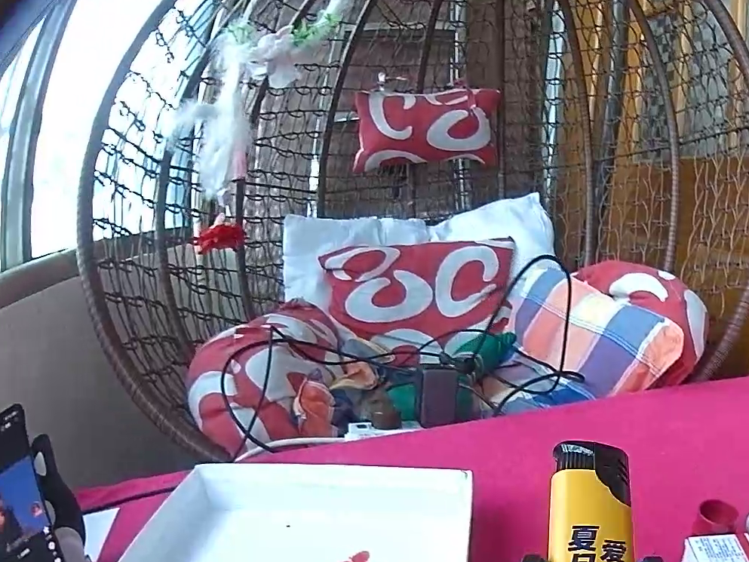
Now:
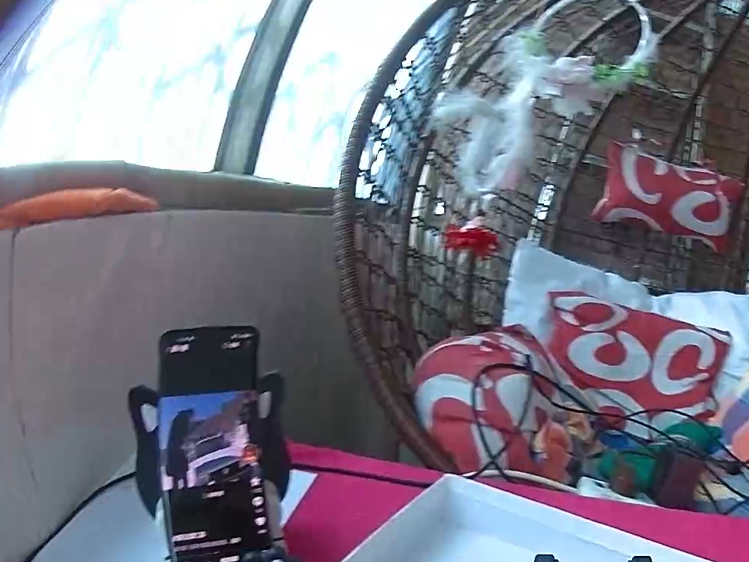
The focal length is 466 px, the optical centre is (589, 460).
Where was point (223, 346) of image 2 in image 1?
[2, 429]
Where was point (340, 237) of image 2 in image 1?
[87, 288]
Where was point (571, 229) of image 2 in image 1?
[337, 189]
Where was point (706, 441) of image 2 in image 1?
[498, 350]
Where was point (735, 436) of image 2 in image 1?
[525, 336]
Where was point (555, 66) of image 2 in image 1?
[257, 47]
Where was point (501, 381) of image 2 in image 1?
[249, 361]
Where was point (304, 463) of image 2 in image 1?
[110, 502]
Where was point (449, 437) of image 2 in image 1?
[215, 430]
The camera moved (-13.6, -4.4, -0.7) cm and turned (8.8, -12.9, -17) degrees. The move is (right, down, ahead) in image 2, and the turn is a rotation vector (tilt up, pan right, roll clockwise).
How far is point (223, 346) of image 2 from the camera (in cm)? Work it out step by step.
Match in image 1: (2, 429)
Lens distortion: too large to triangulate
Estimated depth: about 22.1 cm
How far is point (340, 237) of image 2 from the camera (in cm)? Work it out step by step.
Match in image 1: (87, 288)
Lens distortion: too large to triangulate
Estimated depth: about 37.3 cm
